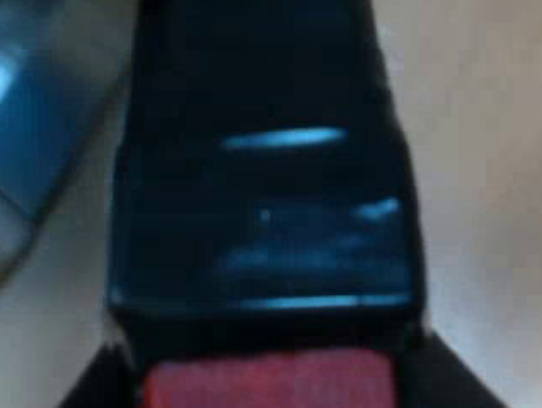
Depth reading at the spot at x=205, y=17? Roughly is fine.
about 94 mm

Depth reading at the spot at x=196, y=316? Roughly is fine.
about 82 mm

Depth reading at the spot at x=38, y=204? Roughly is fine.
about 255 mm

